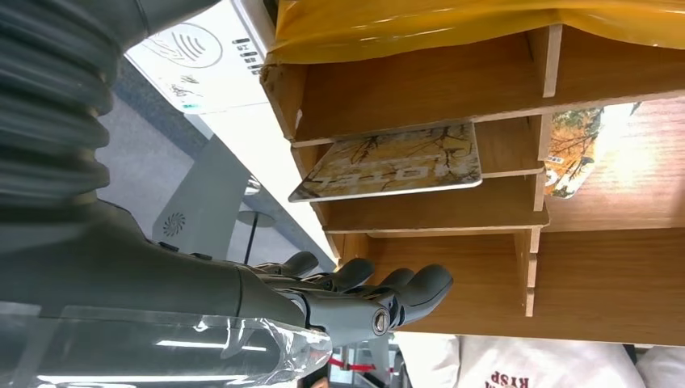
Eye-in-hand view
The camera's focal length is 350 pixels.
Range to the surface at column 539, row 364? About 772 millimetres.
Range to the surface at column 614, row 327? About 175 millimetres.
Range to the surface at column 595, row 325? About 179 millimetres.
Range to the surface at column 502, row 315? About 196 millimetres.
